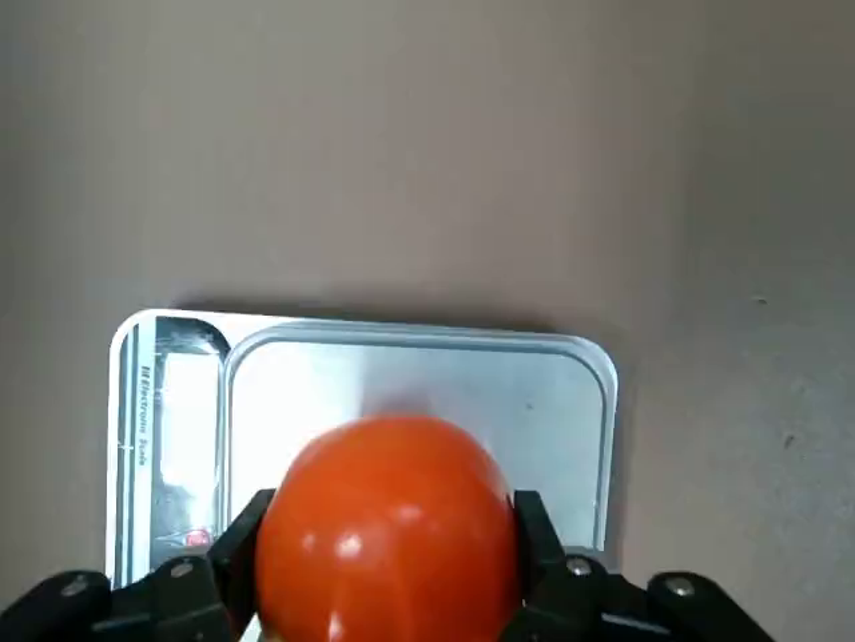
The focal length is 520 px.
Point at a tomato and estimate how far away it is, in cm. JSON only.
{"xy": [388, 516], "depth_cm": 11.6}
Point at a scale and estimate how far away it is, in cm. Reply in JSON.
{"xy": [401, 368], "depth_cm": 19.3}
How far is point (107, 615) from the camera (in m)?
0.094
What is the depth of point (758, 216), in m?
0.220
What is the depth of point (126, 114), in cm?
21.8
